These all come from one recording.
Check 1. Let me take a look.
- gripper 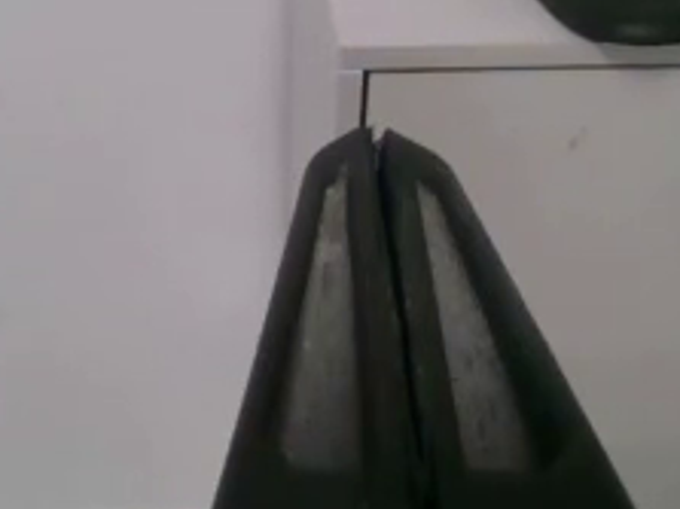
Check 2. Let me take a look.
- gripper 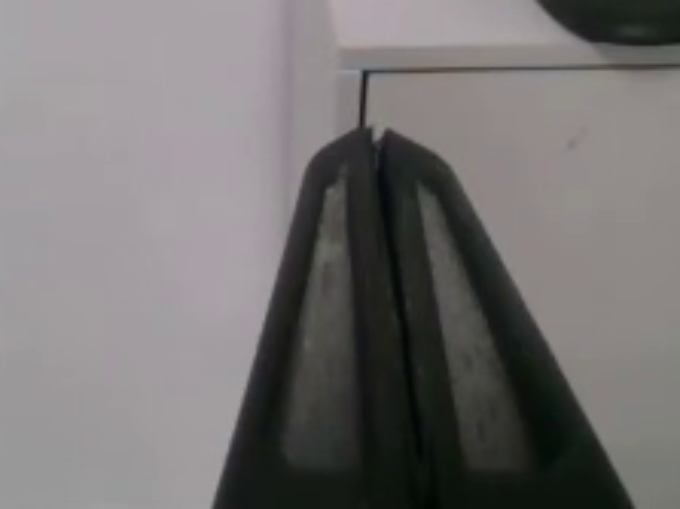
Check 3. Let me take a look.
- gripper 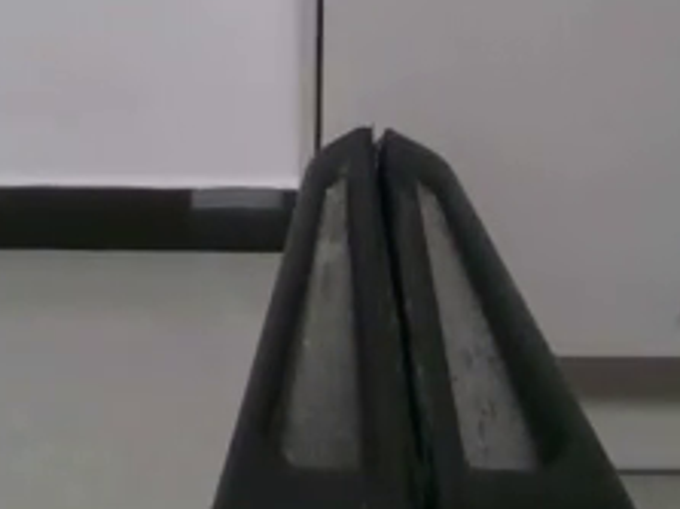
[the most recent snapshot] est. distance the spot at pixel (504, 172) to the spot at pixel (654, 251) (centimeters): 11.5
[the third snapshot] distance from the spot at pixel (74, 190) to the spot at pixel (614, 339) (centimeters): 45.5
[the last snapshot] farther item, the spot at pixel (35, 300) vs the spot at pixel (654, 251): spot at pixel (35, 300)
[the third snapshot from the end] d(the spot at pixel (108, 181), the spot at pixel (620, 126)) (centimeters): 40.4
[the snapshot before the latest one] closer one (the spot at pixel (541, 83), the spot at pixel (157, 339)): spot at pixel (541, 83)
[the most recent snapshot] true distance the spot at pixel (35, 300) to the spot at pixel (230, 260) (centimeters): 16.8
